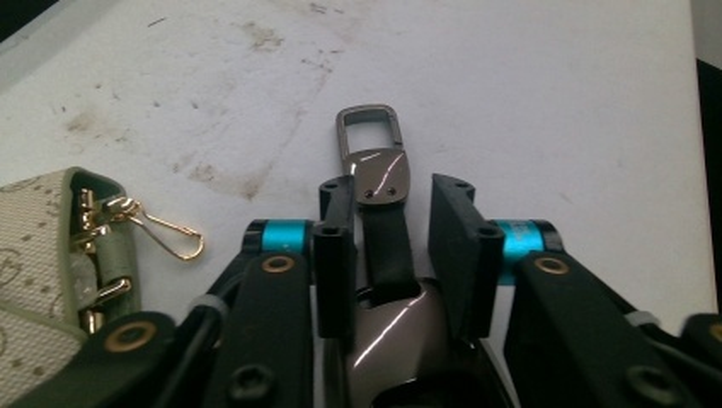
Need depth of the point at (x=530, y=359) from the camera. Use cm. I'd estimate 6.3 cm.
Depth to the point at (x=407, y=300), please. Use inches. Estimated at 3.3 in.
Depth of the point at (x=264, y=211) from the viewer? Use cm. Around 11.6 cm.
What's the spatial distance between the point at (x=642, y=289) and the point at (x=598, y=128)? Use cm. Looks like 6.4 cm.
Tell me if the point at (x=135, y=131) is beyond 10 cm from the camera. yes
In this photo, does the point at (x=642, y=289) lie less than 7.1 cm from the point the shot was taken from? no
